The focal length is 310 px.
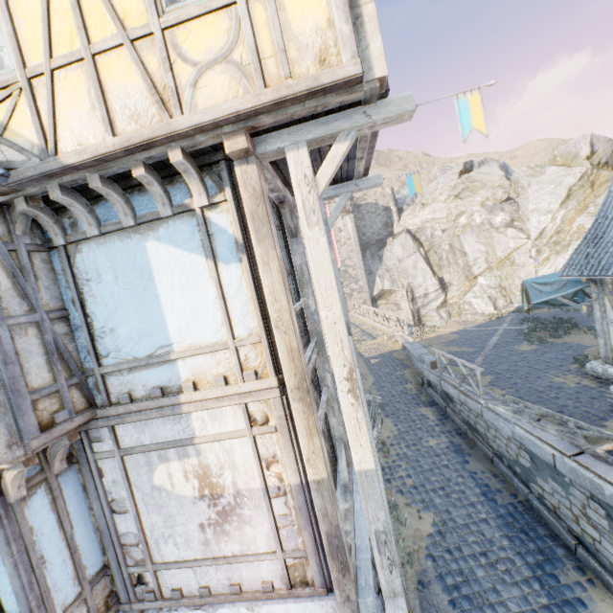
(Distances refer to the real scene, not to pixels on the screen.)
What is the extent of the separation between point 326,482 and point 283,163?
436 cm

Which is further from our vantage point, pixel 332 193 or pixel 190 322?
pixel 332 193

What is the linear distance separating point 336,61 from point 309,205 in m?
1.33

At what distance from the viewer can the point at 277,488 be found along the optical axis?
4.13 metres

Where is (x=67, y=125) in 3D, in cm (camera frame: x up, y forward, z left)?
(194, 330, 257)

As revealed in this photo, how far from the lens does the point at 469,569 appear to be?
7.33 meters

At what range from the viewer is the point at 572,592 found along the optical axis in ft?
21.5

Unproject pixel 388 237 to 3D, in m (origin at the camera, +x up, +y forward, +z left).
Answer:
(9.32, 41.12, -10.99)

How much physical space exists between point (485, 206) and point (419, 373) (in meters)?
26.3

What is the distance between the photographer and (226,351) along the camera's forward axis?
4.00m

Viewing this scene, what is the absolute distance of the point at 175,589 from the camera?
448 cm

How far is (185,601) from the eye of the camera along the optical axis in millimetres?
4453

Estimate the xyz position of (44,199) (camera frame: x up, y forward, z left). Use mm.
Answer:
(1362, 3908, 3340)

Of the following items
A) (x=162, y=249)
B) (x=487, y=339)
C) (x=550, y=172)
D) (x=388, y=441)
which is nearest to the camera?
(x=162, y=249)

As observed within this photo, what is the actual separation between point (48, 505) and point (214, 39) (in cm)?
591

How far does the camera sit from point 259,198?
11.6 ft

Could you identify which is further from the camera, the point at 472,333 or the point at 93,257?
the point at 472,333

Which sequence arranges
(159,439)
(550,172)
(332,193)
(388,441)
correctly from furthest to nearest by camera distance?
(550,172)
(388,441)
(332,193)
(159,439)

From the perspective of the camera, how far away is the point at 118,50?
124 inches

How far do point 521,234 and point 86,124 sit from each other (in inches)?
1363

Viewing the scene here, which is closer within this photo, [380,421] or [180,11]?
[180,11]

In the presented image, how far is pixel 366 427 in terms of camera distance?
3.68 metres

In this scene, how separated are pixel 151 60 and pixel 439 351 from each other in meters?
12.6
